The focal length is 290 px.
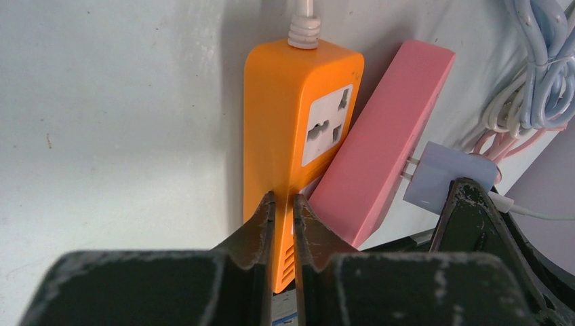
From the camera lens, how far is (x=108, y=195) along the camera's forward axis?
136 millimetres

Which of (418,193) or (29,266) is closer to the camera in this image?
(29,266)

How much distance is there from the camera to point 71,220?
0.438 feet

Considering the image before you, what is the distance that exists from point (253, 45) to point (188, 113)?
43mm

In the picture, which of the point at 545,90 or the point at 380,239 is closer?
the point at 545,90

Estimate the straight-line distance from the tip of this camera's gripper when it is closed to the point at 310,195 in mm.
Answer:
17

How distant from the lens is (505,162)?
1.651 feet

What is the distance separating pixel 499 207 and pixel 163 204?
0.678ft

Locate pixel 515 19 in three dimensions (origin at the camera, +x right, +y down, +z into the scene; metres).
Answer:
(0.159, -0.101, 0.203)

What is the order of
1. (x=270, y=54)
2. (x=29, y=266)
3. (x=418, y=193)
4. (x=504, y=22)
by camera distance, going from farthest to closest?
(x=504, y=22), (x=418, y=193), (x=29, y=266), (x=270, y=54)

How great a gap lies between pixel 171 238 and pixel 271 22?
0.433 ft

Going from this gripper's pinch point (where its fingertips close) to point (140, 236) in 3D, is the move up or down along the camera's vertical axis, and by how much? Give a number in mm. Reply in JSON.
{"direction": "down", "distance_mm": 22}

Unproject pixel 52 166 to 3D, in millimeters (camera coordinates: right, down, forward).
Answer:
(-95, 1, 116)

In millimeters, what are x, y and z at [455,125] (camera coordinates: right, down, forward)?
(172, -39, 301)

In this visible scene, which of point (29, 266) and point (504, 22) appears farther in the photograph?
point (504, 22)

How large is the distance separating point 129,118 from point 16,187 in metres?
0.05

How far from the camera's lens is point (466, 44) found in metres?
0.23

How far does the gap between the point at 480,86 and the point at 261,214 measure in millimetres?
276

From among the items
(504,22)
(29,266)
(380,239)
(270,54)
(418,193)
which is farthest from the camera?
(380,239)

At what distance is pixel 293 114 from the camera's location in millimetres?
114

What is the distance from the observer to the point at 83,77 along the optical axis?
105 millimetres

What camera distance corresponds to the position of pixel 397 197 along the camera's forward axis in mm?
327

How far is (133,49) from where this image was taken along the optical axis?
0.354ft

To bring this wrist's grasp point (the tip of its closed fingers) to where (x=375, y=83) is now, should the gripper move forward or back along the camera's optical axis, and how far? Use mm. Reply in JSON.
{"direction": "forward", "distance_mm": 45}

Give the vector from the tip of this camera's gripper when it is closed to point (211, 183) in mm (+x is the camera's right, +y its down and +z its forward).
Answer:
(-43, -7, 18)

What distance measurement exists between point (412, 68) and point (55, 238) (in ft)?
0.66

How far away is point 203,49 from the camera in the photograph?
0.12 m
